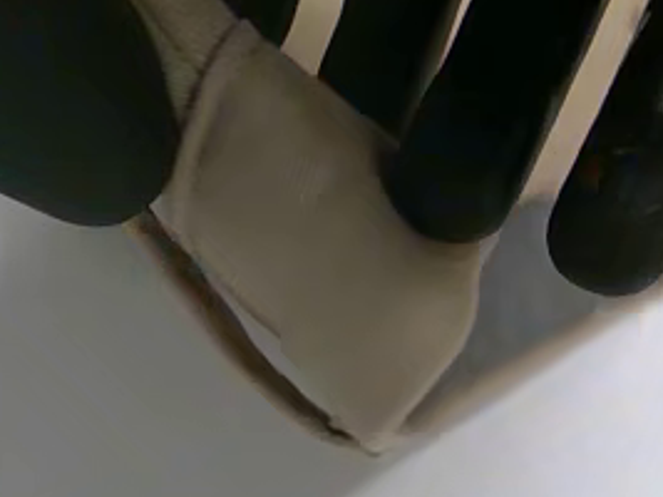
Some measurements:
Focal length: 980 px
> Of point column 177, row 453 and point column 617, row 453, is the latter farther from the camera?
yes
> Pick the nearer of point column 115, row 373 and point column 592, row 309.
Looking at point column 115, row 373 and point column 592, row 309, the camera sits closer to point column 115, row 373.
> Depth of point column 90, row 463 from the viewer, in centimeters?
The depth of point column 90, row 463 is 16 cm.
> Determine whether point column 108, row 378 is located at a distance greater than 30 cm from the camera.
no
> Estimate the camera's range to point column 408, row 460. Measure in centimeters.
In camera coordinates, point column 408, row 460 has a depth of 20 cm.
